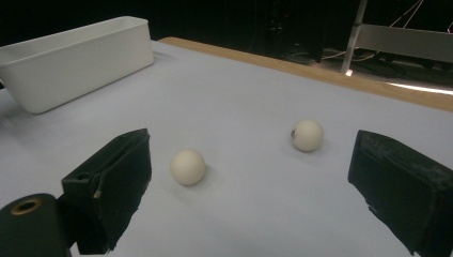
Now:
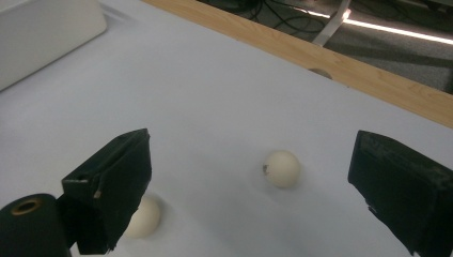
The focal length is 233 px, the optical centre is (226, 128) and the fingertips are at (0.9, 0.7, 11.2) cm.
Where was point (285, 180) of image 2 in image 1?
[310, 144]
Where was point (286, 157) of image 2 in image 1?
[311, 124]
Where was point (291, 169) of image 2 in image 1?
[315, 134]
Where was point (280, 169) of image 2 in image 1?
[306, 134]
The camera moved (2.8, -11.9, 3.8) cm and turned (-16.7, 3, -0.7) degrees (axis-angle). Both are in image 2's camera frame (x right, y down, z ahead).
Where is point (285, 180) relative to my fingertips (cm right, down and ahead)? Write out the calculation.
In image 1: (310, 144)
Lens distortion: small
Corrected for the turn = (310, 144) rotated by (16.7, -3, 0.7) degrees = (298, 76)
Shift in y = 76 − 180 = -104 px
Pixels from centre = 76 − 128 = -52 px
Depth = (focal length × move down − pixels from centre × move ahead) / shift = (233 × (-11.9) − (-52) × 3.8) / (-104) = (-2772.7 − (-197.6)) / (-104) = -2575.1 / (-104) = 24.8 cm
Right of the camera = (x − centre x) × depth / focal length = (285 − 226) × 24.8 / 233 = 6.3 cm
Down from the camera = (y − centre y) × depth / focal length = (180 − 128) × 24.8 / 233 = 5.5 cm
From the fingertips = (right, down, depth) − fingertips = (6.3, 5.5, 24.8) − (0.9, 0.7, 11.2) = (5.4, 4.8, 13.6) cm
Is that point where the fingertips would close? no
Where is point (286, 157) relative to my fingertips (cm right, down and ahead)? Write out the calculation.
In image 1: (311, 124)
Lens distortion: small
Corrected for the turn = (311, 124) rotated by (16.7, -3, 0.7) degrees = (302, 55)
Shift in y = 55 − 157 = -102 px
Pixels from centre = 55 − 128 = -73 px
Depth = (focal length × move down − pixels from centre × move ahead) / shift = (233 × (-11.9) − (-73) × 3.8) / (-102) = (-2772.7 − (-277.4)) / (-102) = -2495.3 / (-102) = 24.5 cm
Right of the camera = (x − centre x) × depth / focal length = (286 − 226) × 24.5 / 233 = 6.3 cm
Down from the camera = (y − centre y) × depth / focal length = (157 − 128) × 24.5 / 233 = 3.0 cm
From the fingertips = (right, down, depth) − fingertips = (6.3, 3.0, 24.5) − (0.9, 0.7, 11.2) = (5.4, 2.3, 13.3) cm
Is that point where the fingertips would close? no
